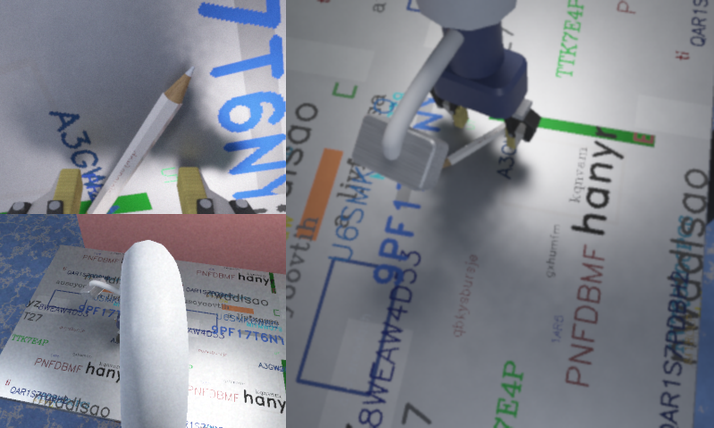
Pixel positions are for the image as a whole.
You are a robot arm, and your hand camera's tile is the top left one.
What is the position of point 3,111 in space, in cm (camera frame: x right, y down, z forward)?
(-7.1, 0.2, 13.4)

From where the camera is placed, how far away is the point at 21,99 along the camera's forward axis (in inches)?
5.14

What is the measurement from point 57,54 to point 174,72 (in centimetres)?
5.1

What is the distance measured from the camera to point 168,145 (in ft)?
0.440

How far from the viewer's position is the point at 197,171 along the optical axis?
130 mm

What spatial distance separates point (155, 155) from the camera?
0.137 m

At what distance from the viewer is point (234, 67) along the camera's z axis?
0.115m

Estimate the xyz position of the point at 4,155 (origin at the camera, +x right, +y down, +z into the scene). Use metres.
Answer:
(-0.078, 0.027, 0.147)

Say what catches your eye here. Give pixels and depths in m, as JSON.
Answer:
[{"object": "pencil", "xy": [137, 150], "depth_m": 0.126}]

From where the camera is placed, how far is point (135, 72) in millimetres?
120

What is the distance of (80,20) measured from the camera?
112 millimetres

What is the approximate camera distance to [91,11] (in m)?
0.110
